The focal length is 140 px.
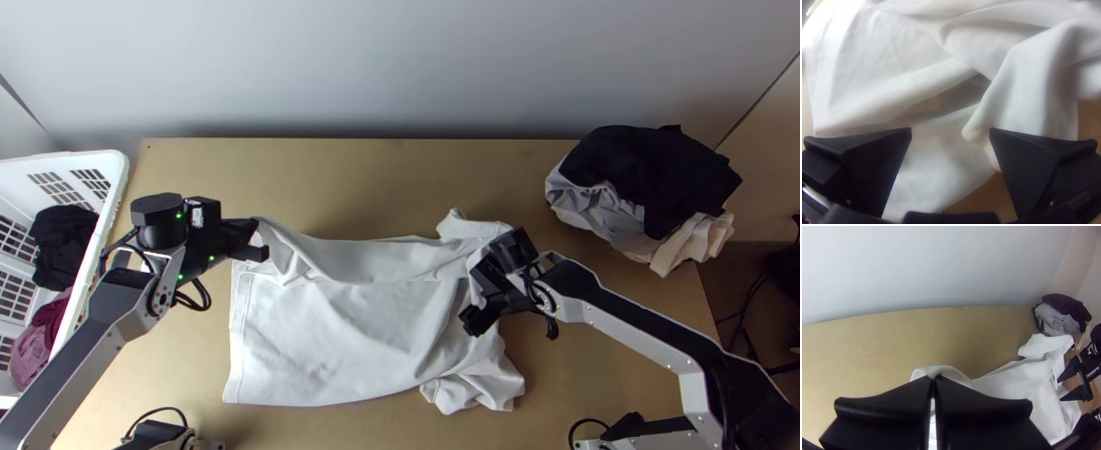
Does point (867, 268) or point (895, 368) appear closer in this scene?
point (895, 368)

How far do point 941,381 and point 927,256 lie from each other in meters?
0.475

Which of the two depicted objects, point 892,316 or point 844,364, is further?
point 892,316

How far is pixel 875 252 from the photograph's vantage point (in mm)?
347

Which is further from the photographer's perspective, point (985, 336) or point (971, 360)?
point (985, 336)

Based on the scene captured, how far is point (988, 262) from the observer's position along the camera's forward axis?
1.807ft

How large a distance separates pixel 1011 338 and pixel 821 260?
69.2 cm

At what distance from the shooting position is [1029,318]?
0.614 m

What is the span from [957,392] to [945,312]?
1.388ft

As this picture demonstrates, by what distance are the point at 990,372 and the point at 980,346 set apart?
0.085m

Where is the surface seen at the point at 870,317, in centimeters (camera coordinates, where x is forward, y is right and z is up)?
(37.4, -23.8, 6.4)

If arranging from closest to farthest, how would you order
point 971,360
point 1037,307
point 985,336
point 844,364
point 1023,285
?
point 844,364
point 971,360
point 985,336
point 1037,307
point 1023,285

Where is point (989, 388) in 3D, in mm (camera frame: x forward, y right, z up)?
(305, 88, -112)

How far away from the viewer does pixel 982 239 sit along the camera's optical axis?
0.456 meters

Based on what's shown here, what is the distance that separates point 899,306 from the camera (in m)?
0.530

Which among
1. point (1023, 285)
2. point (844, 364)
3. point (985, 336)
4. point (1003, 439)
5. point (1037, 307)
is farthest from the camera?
point (1023, 285)

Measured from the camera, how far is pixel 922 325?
1.311ft

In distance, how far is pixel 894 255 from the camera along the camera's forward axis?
383 mm

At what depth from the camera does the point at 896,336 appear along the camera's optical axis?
349mm

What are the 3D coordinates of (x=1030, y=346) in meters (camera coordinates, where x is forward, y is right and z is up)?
(0.373, 0.232, -0.024)

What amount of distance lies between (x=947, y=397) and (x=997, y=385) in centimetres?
29.2

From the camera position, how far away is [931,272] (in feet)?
1.597

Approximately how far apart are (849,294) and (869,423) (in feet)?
1.721
